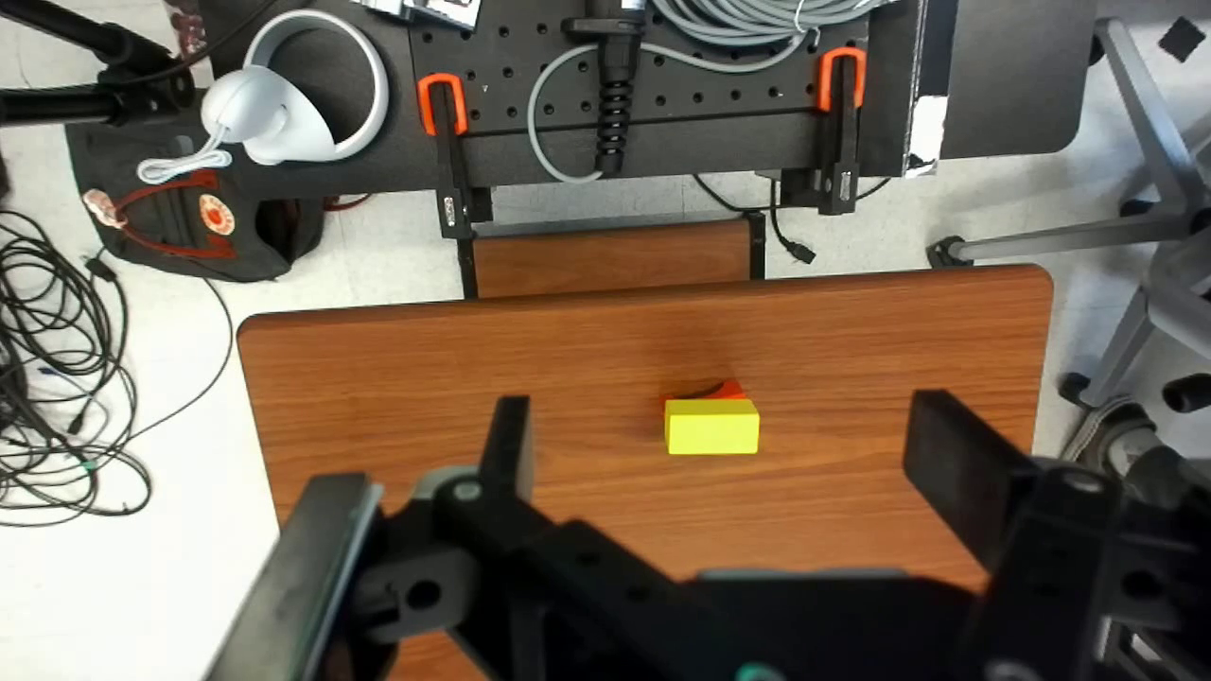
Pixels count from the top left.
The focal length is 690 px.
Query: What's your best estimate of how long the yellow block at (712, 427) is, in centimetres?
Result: 6.2 cm
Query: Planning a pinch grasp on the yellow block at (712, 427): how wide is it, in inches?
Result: 1.5 in
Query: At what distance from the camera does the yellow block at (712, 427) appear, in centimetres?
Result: 47.1 cm
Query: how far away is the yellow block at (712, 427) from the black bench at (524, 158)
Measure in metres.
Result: 0.234 m
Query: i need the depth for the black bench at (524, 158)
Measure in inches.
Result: 19.8 in
